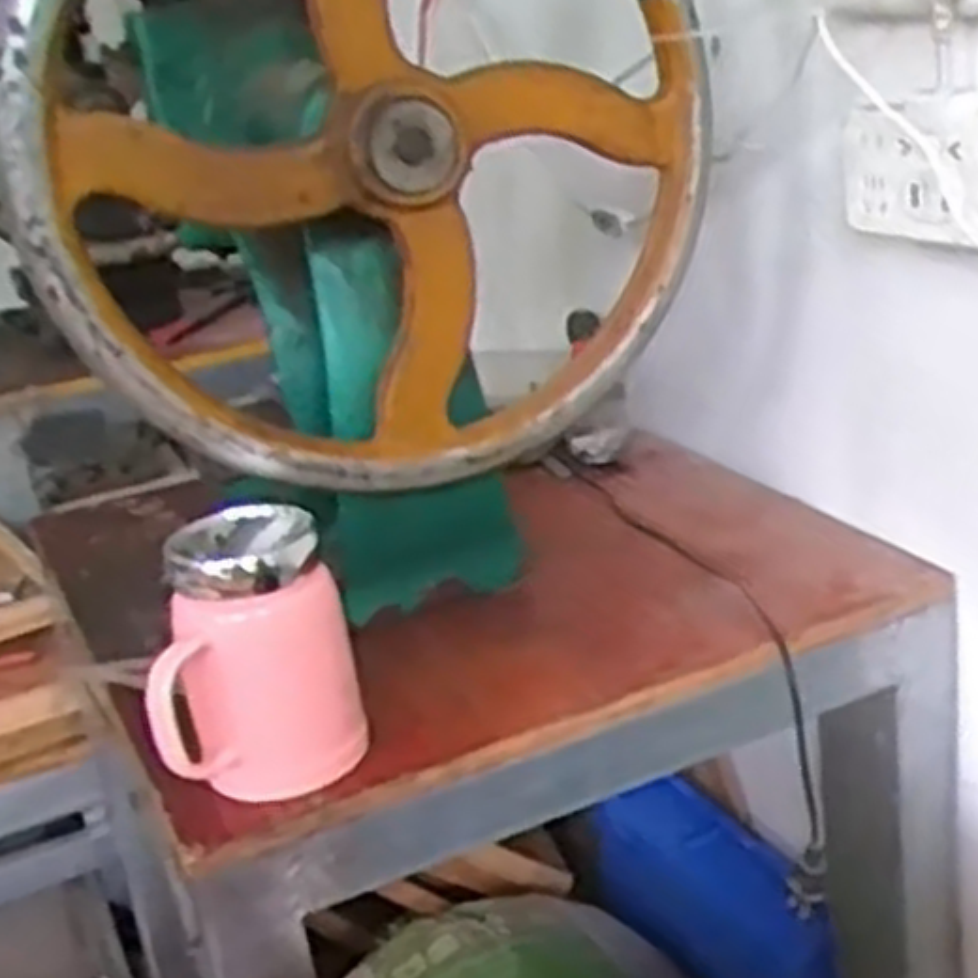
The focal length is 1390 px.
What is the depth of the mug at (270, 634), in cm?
73.8
